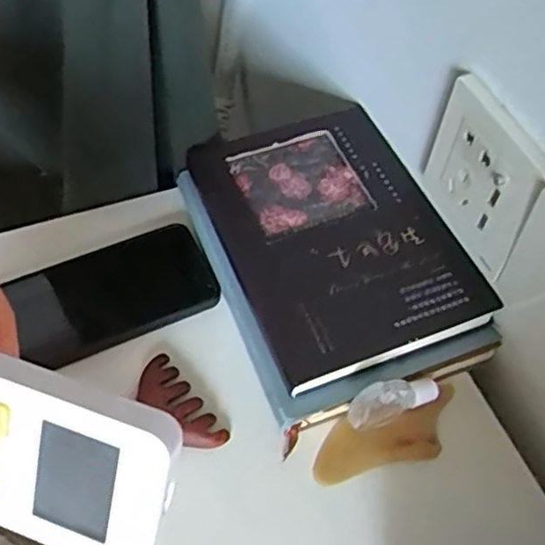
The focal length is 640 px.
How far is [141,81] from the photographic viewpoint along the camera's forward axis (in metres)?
0.402

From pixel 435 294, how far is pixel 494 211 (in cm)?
6.7

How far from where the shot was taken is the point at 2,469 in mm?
201

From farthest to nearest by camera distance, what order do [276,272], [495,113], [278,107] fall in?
[278,107] > [276,272] > [495,113]

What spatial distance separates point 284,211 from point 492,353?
160mm

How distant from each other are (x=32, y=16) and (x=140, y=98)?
7.8cm

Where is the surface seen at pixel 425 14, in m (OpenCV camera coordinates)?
(0.097, -0.163, 0.407)

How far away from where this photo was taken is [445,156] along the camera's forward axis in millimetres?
401

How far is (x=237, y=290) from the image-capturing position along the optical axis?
408mm

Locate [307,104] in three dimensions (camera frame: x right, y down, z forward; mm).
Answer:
(34, -164, 625)

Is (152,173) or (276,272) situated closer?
(276,272)

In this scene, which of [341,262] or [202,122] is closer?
[341,262]

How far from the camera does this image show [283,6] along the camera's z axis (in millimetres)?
613

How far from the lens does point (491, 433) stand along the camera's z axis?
1.265ft

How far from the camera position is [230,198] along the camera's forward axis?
1.438 ft

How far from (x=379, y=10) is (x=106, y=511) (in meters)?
0.397

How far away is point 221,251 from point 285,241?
0.144 ft

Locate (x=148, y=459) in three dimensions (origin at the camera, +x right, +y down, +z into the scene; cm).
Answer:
(-3.5, 5.3, 18.4)

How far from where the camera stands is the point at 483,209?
36.4 cm

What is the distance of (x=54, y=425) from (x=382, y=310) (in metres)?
0.239

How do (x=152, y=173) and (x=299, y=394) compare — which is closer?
(x=299, y=394)

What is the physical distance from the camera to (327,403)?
37.0 cm

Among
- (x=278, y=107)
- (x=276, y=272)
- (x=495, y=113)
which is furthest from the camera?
(x=278, y=107)
